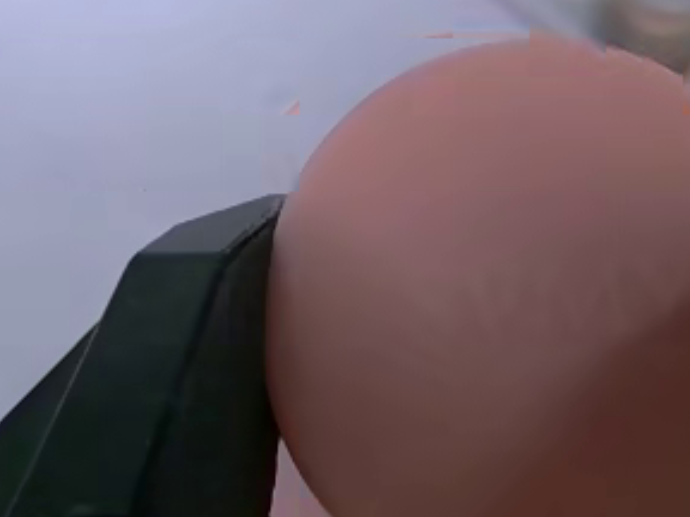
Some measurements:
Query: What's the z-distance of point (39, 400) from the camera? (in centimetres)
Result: roughly 7 centimetres
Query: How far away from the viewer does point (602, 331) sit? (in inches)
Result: roughly 3 inches
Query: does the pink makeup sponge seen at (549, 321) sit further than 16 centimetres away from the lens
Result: no
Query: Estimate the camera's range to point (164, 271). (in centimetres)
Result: roughly 8 centimetres
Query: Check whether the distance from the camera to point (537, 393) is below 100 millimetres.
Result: yes
